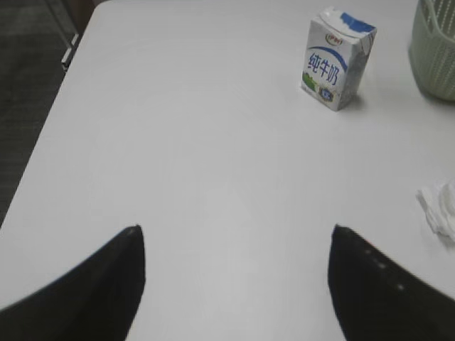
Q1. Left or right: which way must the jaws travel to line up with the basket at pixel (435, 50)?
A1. right

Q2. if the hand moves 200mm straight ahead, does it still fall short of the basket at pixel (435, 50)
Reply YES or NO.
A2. YES

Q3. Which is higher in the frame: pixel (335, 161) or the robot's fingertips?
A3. pixel (335, 161)

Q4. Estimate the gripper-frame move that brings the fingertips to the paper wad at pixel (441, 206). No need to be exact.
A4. right: 217mm, then down: 101mm, then forward: 229mm

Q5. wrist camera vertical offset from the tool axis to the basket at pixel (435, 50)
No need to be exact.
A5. up: 50mm

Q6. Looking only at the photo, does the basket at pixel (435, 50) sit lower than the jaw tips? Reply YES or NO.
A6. NO

